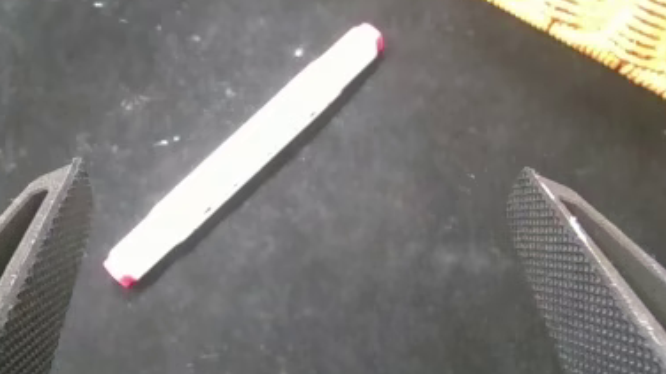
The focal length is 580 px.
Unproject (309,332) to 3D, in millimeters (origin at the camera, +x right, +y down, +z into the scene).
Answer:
(-9, 54, 211)

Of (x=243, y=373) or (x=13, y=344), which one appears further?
(x=243, y=373)

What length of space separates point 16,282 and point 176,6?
0.227 metres

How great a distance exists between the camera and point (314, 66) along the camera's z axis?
0.815ft

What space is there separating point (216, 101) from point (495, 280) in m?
0.139

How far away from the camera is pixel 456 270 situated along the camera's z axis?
0.709ft

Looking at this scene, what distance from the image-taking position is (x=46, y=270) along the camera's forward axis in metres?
0.100

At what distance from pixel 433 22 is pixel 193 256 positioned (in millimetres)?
147

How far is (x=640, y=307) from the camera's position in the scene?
9.7cm

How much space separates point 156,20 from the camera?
285mm

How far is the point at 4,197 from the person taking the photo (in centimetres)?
24.7

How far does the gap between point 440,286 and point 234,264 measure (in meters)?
0.078

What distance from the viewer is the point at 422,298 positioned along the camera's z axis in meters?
0.213

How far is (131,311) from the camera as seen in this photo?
0.219 m

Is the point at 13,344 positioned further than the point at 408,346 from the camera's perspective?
No

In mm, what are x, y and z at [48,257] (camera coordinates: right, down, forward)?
(-53, 13, 101)

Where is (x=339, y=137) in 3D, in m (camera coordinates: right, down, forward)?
(0.002, -0.021, 0.245)

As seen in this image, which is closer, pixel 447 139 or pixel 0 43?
pixel 447 139

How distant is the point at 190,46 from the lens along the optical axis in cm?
27.4

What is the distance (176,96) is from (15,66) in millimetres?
96

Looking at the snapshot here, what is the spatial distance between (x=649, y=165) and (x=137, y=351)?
0.669 feet

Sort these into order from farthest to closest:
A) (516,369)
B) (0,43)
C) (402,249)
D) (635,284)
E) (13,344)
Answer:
1. (0,43)
2. (402,249)
3. (516,369)
4. (635,284)
5. (13,344)

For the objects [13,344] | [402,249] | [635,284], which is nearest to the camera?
[13,344]
